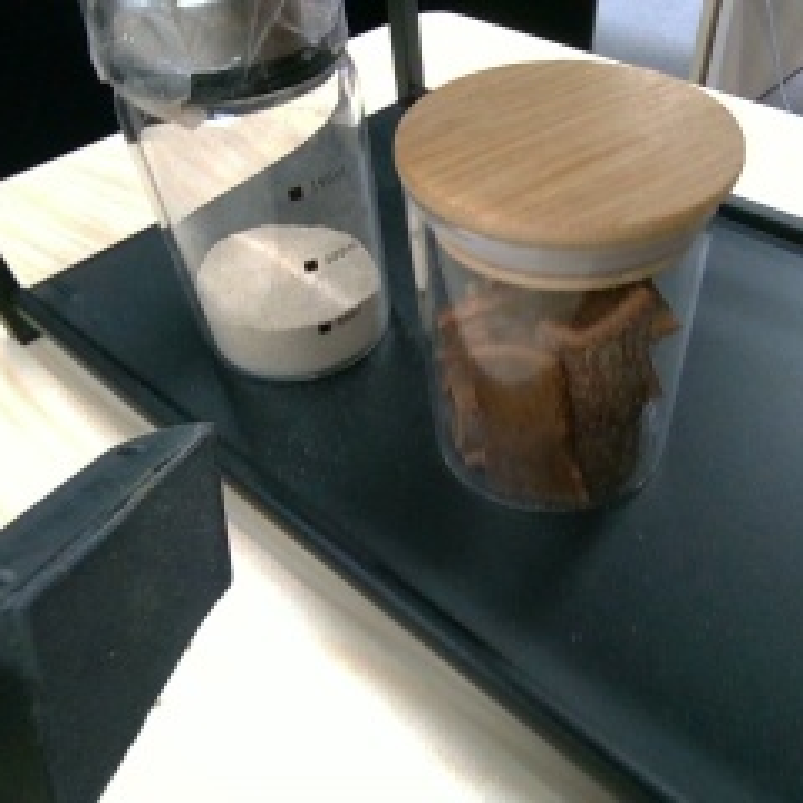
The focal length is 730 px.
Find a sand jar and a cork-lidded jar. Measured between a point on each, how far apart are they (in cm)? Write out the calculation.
Sand jar: at (265, 215), depth ≈ 17.6 cm
Cork-lidded jar: at (560, 286), depth ≈ 13.1 cm
Gap across the image ≈ 7.1 cm
Depth gap = 17.6 - 13.1 = 4.5 cm
Straight-line distance = √(gap across the image² + depth gap²) = √(7.1² + 4.5²) = 8.4 cm
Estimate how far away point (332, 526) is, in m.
0.181
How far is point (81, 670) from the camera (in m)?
0.053
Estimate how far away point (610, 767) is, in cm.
14.1
